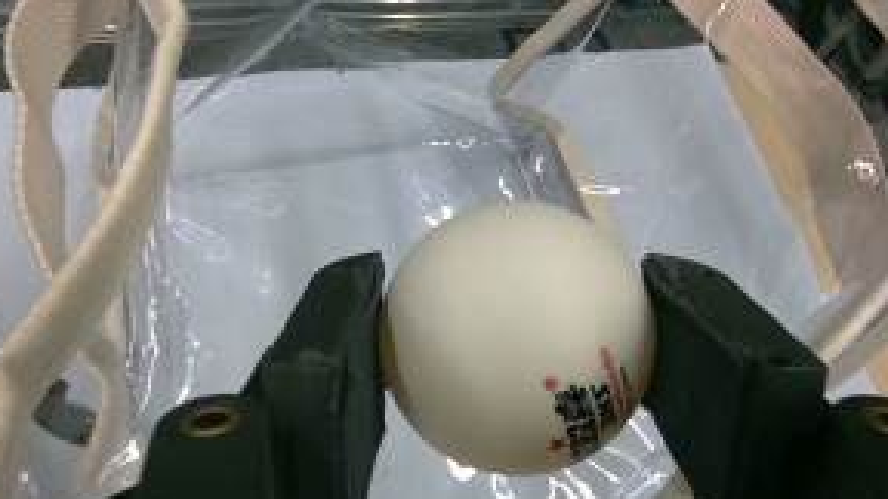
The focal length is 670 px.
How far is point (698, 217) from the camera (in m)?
0.383
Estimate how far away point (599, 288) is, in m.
0.086
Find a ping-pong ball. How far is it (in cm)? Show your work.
Location: (516, 315)
Opposite edges: (383, 338), (652, 338)
Size in pixels = 652 - 383 = 269 px
Physical size ~ 3.5 cm
Distance = focal length * physical size / size in pixels = 670 * 3.5 / 269 = 8.7 cm
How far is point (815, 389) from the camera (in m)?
0.070
